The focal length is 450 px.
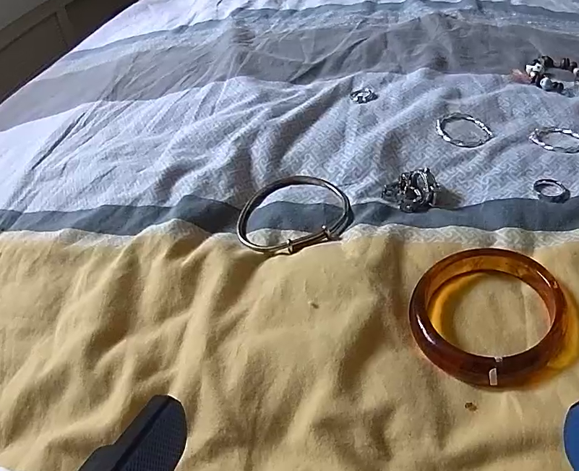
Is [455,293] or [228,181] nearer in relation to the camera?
[455,293]

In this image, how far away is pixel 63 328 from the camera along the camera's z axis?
25.2 centimetres

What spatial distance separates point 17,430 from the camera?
8.29 inches

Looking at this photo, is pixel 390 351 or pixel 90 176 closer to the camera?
pixel 390 351

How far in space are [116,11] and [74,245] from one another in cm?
180.0

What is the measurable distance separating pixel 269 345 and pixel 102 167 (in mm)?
253

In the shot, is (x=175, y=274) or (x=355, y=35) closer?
(x=175, y=274)

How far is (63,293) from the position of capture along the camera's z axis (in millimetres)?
274

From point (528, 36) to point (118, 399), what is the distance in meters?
0.522

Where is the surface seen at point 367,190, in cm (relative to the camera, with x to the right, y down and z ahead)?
(4.8, -2.8, 27.6)

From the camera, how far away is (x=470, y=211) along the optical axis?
0.243m

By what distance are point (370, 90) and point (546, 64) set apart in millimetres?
181

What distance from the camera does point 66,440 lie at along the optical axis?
0.192 meters

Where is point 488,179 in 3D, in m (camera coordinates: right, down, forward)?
(0.124, -0.037, 0.260)

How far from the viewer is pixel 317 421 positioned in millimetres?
171

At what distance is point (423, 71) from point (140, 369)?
0.334 metres

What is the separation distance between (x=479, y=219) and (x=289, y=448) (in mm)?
162

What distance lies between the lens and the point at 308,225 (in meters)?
0.265

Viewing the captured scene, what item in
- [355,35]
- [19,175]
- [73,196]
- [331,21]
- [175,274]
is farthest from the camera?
[331,21]

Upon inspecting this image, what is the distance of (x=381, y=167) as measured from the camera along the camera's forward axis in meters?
0.289

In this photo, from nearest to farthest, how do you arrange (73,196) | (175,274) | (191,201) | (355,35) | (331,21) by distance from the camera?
(175,274) < (191,201) < (73,196) < (355,35) < (331,21)

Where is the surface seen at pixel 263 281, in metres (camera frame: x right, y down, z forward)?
(-0.014, 0.024, 0.238)

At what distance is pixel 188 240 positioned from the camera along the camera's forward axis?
0.903ft
